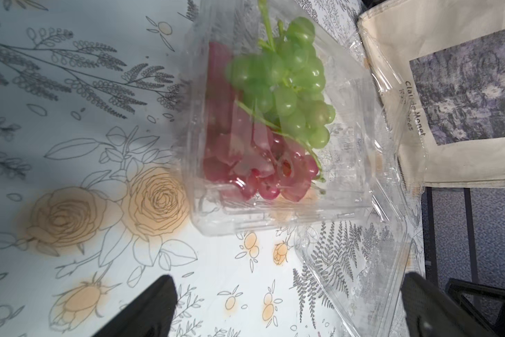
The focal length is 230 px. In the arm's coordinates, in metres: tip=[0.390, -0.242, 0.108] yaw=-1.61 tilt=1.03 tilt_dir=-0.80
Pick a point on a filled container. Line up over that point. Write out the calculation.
Filled container: at (217, 221)
Where the gripper would land: (184, 253)
Offset right in the picture ≈ 0.022 m
Offset up in the picture ≈ 0.018 m
Picture right, in the arm's axes = (cos(yaw), sin(yaw)) = (cos(-1.61), sin(-1.61)) = (-0.039, -0.999)
Picture up, in the arm's axes = (-sin(yaw), cos(yaw)) = (0.999, -0.039)
Move = offset right * picture right + offset up * picture up = 0.022 * (-0.039, -0.999) + 0.018 * (0.999, -0.039) = (0.017, -0.023) m
Goal = tip + move = (0.390, -0.242) + (0.017, -0.023) = (0.407, -0.265) m
Length of the move = sqrt(0.017^2 + (-0.023)^2) = 0.029 m
Lined up before the move (within 0.02 m)? 0.029 >= 0.02, so no
